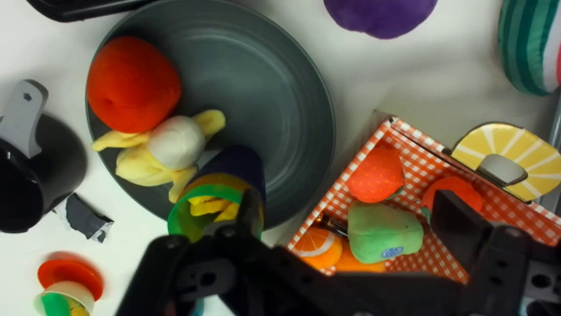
- Can you estimate how long the green pepper toy at column 383, row 230 is?
[1] 42 mm
[2] 150 mm
[3] 80 mm
- 3
- The green pepper toy at column 383, row 230 or the red round toy at column 134, row 83: which one is nearer the camera?
[1] the green pepper toy
[2] the red round toy
- 2
- the grey pan at column 281, row 96 vs the green cup at column 177, row 219, which is further away
[1] the green cup
[2] the grey pan
- 2
- Do you know how wide the green pepper toy at column 383, row 230 is?
[1] 114 mm
[2] 55 mm
- 2
